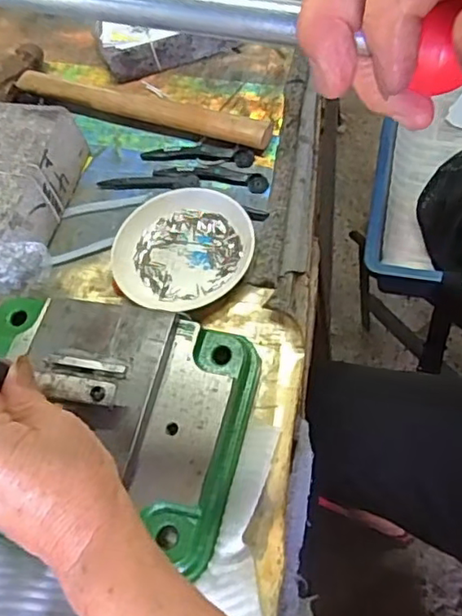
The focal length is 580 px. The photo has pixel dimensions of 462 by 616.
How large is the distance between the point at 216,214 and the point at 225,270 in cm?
5.6

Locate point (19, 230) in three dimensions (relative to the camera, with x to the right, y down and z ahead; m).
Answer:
(-0.174, -0.073, 0.503)

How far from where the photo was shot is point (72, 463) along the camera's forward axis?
1.005 feet

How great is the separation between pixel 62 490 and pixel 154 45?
1.525ft

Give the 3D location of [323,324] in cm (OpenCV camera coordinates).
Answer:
(11.0, 1.0, 67.5)

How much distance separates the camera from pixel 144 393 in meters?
0.409

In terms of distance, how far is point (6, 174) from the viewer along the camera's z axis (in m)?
0.504

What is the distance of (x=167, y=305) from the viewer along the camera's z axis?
0.481 m

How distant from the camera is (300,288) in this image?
490 millimetres

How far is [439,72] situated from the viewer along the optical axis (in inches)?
6.78

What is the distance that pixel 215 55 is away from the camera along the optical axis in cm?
61.5

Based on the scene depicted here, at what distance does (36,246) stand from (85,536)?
0.861ft

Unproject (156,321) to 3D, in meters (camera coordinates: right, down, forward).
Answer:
(-0.051, 0.003, 0.430)

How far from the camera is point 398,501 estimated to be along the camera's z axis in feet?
1.571

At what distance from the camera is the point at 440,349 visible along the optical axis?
2.347 feet

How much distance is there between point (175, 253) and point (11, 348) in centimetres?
14.6

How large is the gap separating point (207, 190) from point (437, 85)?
0.349 meters
